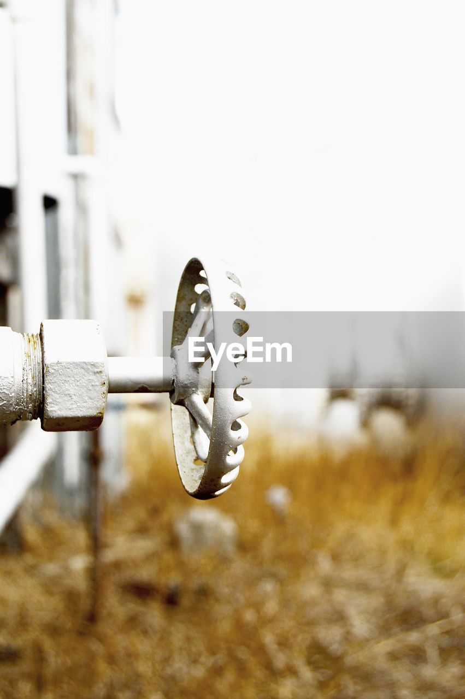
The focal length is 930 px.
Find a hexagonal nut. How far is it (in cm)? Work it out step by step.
Position in the image: (72, 374)
Opposite edges: (72, 320), (74, 431)
Size in pixels = sqrt((74 - 72)^2 + (431 - 320)^2) = 111 px
Actual size ≈ 4.2 cm
Distance from the camera = focal length * actual size / size in pixels = 930 * 4.2 / 111 = 35.2 cm
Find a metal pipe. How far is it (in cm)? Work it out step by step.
Position in the image: (140, 374)
Opposite edges: (108, 374), (172, 374)
Size in pixels = 172 - 108 = 64 px
Actual size ≈ 2.5 cm
Distance from the camera = focal length * actual size / size in pixels = 930 * 2.5 / 64 = 36.3 cm
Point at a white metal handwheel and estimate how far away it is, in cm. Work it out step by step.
Position in the image: (205, 386)
Opposite edges: (205, 499), (207, 262)
Size in pixels = sqrt((207 - 205)^2 + (499 - 262)^2) = 237 px
Actual size ≈ 8.9 cm
Distance from the camera = focal length * actual size / size in pixels = 930 * 8.9 / 237 = 34.9 cm
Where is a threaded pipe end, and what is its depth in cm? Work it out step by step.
Position in the image: (30, 377)
Opposite edges: (30, 419), (31, 333)
Size in pixels = sqrt((31 - 30)^2 + (419 - 333)^2) = 86 px
Actual size ≈ 3.3 cm
Distance from the camera = focal length * actual size / size in pixels = 930 * 3.3 / 86 = 35.7 cm
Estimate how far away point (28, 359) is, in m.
0.352
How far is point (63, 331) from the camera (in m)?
0.359
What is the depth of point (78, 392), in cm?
35.7
